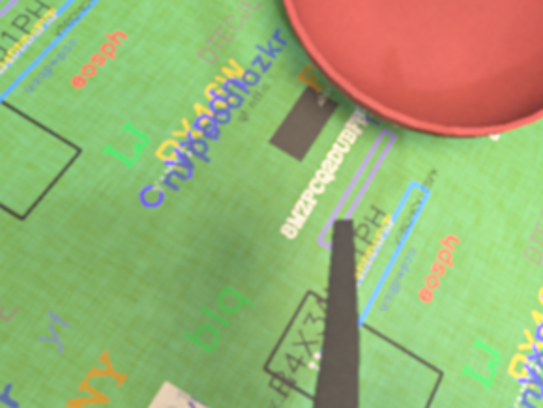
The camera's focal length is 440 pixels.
Prompt: At what distance from the camera does the spot at column 246, row 188 appear in inches?
Response: ~8.6 inches

Prompt: Checking: how far is the spot at column 513, row 371 from my camera right now in inches?
Response: ~8.0 inches

Prompt: Tell me how far into the scene the spot at column 17, row 262 sits, measured from the camera. (Unit: inches)
Response: ~8.4 inches

Prompt: How far from the camera would you say the spot at column 528, row 105 is in inches?
Response: ~7.6 inches

Prompt: Estimate the real-world distance between the spot at column 238, row 66 and the spot at column 528, row 105. (Unit: inches)
Response: ~5.8 inches

Prompt: Does the gap between the lens and the spot at column 51, row 58 exceed 5.2 inches?
Response: yes

